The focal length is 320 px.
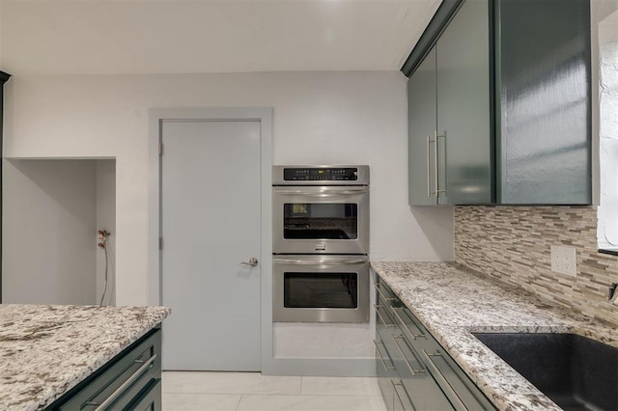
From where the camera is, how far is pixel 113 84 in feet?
8.41

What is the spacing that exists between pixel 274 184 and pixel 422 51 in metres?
1.37

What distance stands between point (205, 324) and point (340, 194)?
1512mm

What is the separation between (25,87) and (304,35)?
2.36 metres

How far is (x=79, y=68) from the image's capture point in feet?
8.09

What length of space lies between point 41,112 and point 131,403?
2.58 m

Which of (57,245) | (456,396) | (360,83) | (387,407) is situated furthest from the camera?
(57,245)

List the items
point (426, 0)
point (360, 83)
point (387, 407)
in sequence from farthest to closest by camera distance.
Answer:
point (360, 83) → point (387, 407) → point (426, 0)

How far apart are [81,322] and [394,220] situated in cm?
205

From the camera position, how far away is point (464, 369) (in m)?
0.91

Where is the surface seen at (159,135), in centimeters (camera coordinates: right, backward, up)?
(-120, -255, 56)

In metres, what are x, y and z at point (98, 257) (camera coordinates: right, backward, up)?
(-2.29, -3.43, -0.56)

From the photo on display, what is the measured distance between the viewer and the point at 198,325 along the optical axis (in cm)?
255

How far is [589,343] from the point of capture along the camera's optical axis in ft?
3.49

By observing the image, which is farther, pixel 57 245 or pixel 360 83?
pixel 57 245

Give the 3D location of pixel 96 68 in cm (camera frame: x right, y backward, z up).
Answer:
(-166, -246, 106)

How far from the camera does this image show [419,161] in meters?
2.21

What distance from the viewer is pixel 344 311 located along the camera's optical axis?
2.48 meters

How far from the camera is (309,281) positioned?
8.15ft

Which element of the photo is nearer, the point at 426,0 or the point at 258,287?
the point at 426,0

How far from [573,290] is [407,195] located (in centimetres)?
131

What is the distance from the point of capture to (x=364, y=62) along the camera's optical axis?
2359 millimetres

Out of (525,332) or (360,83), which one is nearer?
(525,332)
